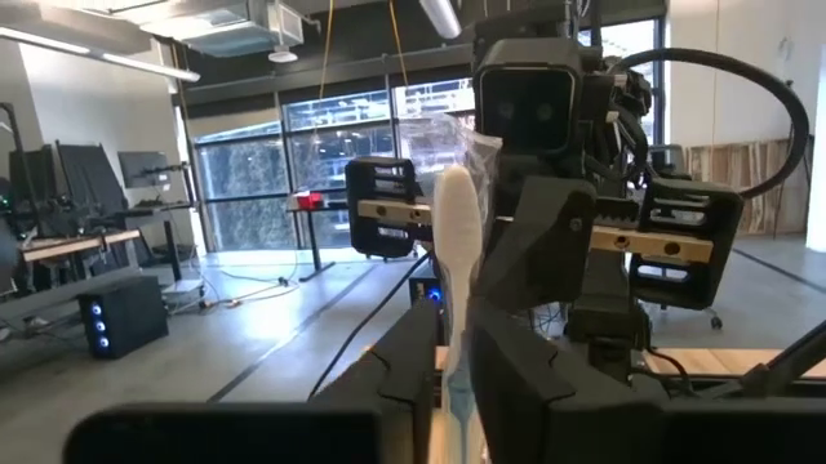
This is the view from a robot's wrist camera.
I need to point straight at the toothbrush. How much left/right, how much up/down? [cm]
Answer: Shift 0.2 cm right and 1.9 cm up.
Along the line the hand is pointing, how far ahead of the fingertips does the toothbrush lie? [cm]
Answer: About 1.6 cm, forward only.
